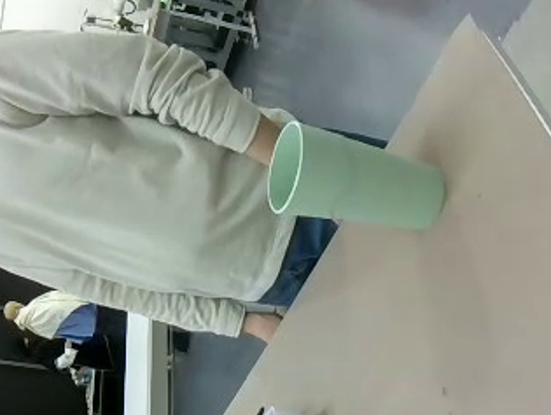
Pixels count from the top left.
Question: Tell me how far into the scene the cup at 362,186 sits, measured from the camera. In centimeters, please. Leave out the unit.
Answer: 57.5

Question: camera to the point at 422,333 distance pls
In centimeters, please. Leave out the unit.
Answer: 60.1

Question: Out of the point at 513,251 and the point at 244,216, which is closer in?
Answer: point at 513,251

